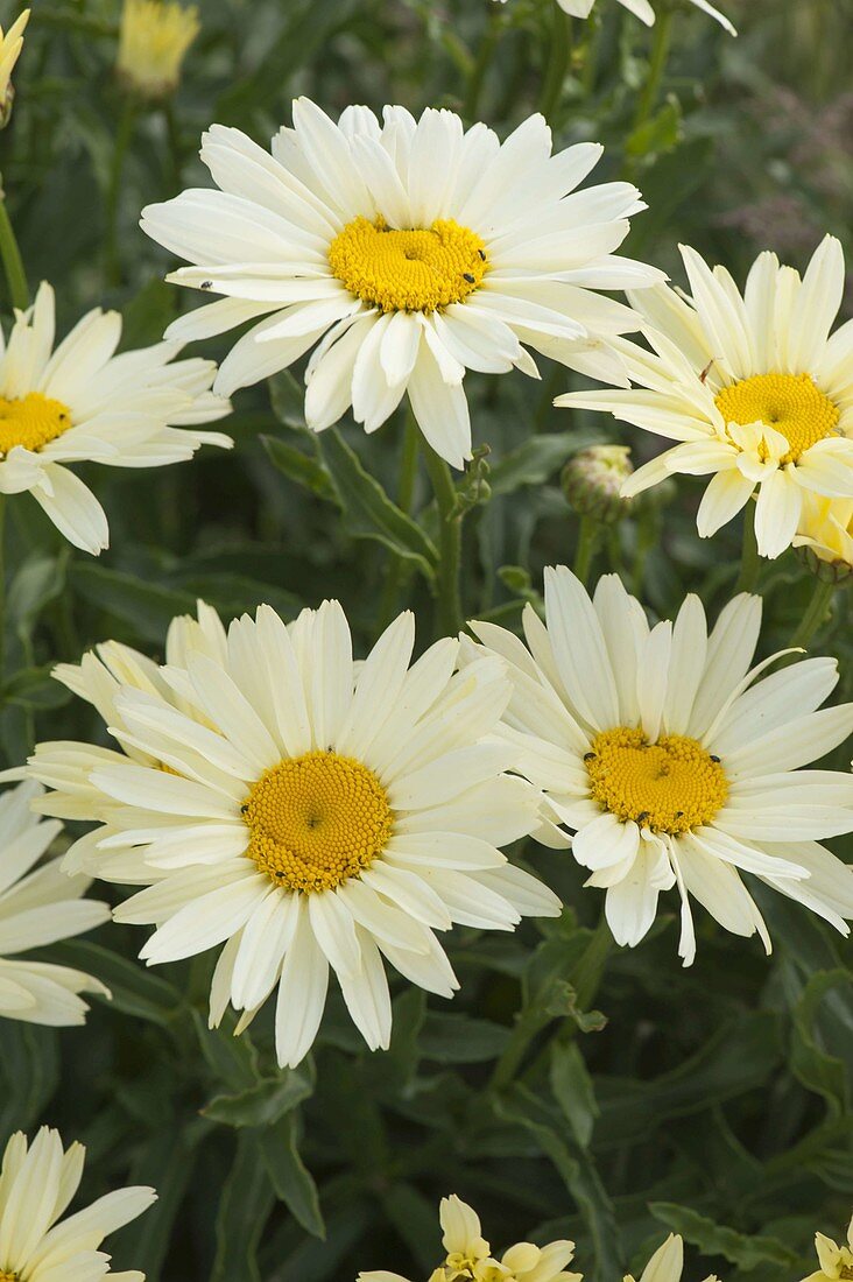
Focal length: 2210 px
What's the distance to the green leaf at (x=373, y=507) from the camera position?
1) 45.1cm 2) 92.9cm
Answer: 1)
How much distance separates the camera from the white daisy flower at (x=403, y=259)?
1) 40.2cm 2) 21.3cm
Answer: 1)
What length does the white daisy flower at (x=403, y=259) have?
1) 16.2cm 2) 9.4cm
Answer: 2)
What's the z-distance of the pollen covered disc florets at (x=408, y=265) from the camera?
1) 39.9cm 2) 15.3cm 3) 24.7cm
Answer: 1)
